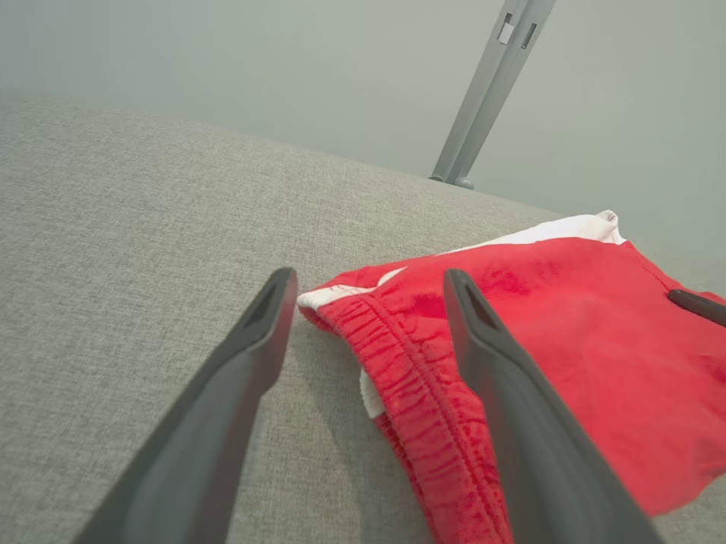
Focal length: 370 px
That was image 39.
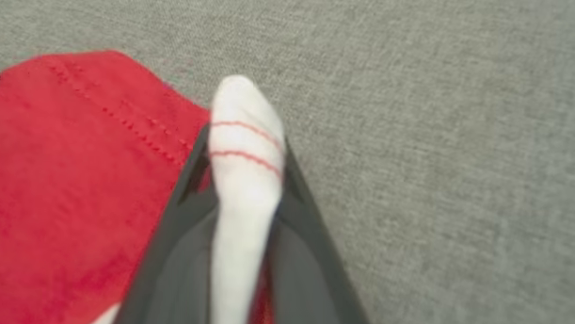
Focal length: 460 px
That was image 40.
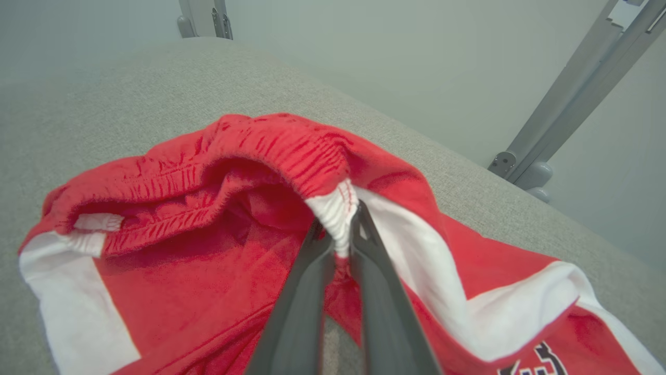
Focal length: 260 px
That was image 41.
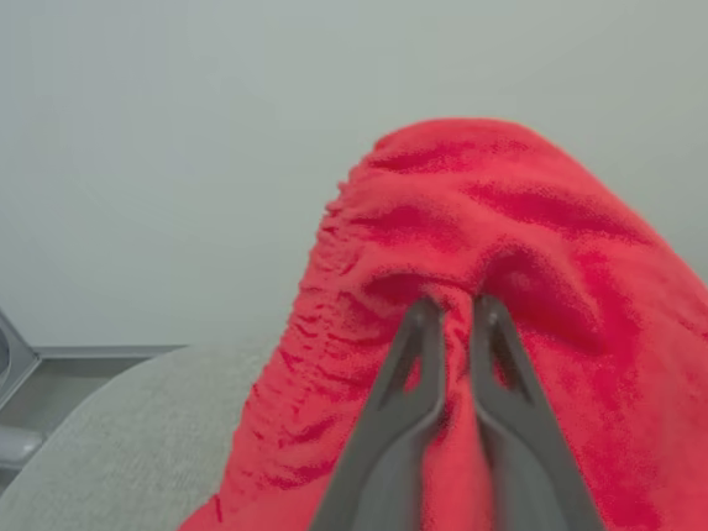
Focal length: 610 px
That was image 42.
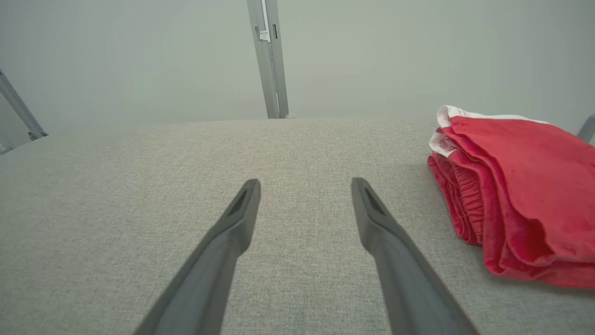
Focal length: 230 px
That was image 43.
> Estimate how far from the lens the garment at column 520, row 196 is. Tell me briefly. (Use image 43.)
Roughly 0.147 metres.
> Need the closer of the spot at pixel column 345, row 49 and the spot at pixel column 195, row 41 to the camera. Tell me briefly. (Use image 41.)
The spot at pixel column 195, row 41 is in front.
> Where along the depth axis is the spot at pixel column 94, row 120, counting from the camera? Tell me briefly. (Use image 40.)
0.113 metres.
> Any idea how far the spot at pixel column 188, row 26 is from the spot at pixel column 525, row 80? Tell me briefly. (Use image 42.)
Roughly 0.232 metres in a straight line.
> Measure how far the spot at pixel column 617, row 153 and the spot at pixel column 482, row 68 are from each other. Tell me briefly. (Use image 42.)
Estimated: 0.120 metres.
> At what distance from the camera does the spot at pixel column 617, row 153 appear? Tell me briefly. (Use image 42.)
0.426 metres.
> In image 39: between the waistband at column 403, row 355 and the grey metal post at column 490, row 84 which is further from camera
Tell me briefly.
the grey metal post
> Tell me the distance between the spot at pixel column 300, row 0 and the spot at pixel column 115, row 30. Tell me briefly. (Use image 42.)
~0.140 metres
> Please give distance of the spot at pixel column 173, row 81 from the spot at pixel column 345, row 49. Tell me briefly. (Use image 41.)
Roughly 0.399 metres.
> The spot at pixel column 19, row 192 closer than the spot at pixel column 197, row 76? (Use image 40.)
Yep.
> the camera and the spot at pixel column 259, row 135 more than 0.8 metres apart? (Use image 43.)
Nope.
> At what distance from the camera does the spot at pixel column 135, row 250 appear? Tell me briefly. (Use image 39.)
Estimated at 0.174 metres.
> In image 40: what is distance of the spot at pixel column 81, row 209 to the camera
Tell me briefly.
It's 0.098 metres away.
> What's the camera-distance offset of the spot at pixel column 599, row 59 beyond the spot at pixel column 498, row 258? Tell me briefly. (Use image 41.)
by 0.141 metres
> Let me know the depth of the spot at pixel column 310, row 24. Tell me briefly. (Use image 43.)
Estimated at 0.549 metres.
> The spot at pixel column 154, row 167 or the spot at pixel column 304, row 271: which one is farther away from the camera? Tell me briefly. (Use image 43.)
The spot at pixel column 154, row 167, by depth.
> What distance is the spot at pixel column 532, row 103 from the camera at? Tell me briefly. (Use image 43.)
Around 0.569 metres.
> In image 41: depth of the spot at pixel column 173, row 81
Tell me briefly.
The depth is 0.281 metres.
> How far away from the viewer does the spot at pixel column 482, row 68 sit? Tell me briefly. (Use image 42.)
Its depth is about 0.402 metres.
